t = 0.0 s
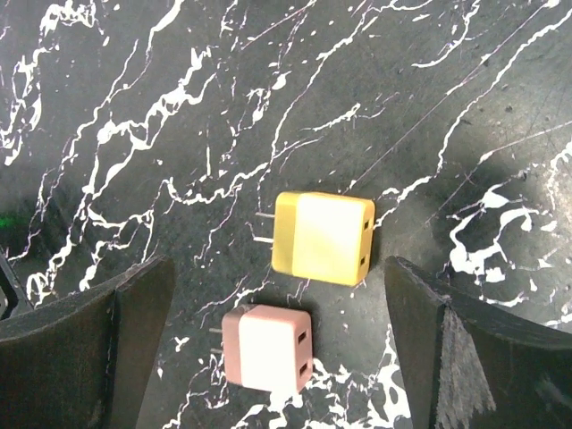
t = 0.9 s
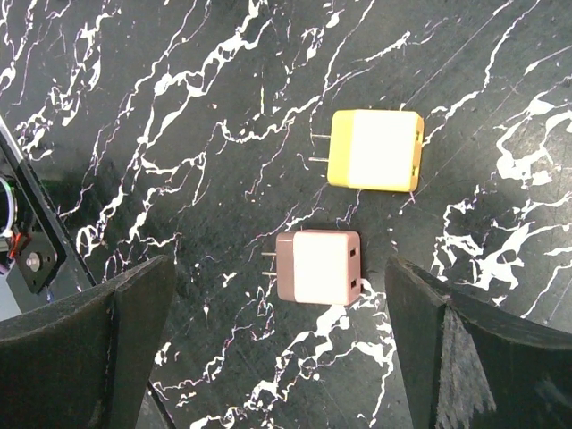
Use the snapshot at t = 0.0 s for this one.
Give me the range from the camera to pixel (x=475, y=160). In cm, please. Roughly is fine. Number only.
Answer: 17
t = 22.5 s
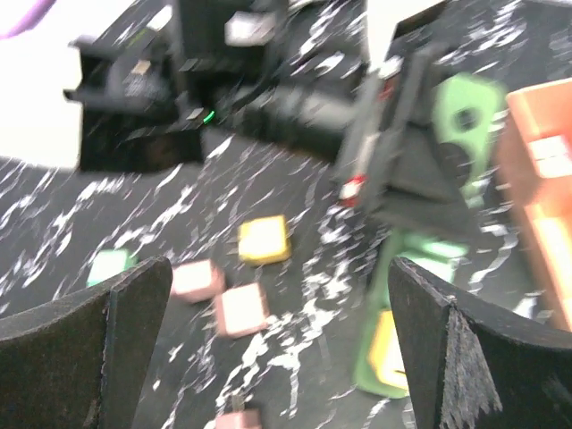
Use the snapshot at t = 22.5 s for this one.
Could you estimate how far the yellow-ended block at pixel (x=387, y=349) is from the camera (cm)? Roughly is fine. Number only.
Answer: 25
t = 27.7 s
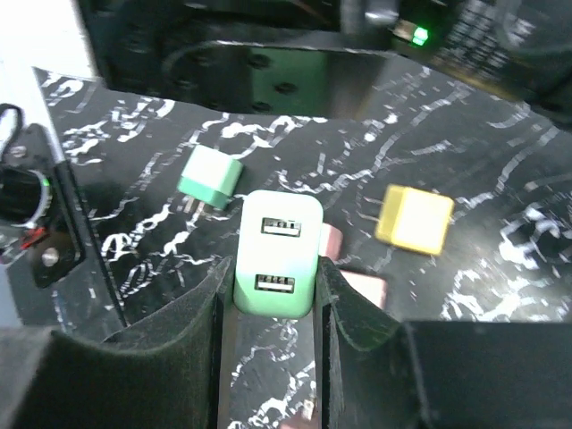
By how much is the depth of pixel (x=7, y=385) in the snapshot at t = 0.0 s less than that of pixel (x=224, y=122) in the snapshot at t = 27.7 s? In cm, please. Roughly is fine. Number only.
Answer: 31
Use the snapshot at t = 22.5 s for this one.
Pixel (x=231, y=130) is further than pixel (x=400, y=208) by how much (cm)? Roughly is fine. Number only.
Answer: 4
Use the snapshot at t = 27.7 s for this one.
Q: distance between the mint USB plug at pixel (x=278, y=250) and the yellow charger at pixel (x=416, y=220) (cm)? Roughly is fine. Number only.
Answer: 17
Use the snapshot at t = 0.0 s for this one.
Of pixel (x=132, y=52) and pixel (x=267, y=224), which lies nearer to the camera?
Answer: pixel (x=267, y=224)
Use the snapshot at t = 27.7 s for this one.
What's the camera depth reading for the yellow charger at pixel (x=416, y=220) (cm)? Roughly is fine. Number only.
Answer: 26
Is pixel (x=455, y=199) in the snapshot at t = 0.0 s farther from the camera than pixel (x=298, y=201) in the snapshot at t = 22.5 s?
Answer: No
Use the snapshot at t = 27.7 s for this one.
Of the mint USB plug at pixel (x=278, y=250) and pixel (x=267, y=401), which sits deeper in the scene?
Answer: pixel (x=267, y=401)
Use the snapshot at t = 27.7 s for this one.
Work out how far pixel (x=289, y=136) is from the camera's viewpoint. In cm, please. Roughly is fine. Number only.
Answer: 34
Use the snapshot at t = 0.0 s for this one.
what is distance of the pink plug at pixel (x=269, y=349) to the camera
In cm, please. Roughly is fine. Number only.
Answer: 20
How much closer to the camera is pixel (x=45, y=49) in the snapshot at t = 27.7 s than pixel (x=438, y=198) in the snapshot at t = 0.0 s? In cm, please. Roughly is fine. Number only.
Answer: 8
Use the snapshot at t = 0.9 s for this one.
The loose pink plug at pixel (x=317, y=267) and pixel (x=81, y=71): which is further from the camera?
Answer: pixel (x=81, y=71)
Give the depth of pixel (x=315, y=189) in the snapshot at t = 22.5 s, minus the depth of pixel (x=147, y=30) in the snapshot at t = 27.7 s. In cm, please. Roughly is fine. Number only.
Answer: 34
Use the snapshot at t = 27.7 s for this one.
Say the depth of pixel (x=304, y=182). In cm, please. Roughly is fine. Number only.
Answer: 33
